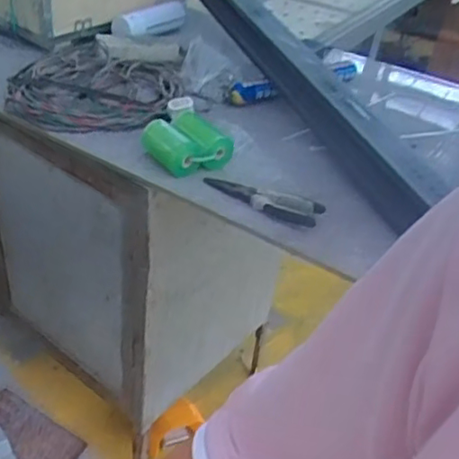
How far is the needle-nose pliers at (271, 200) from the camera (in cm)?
95.1
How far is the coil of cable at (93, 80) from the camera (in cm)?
122.3
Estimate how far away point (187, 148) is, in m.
1.02
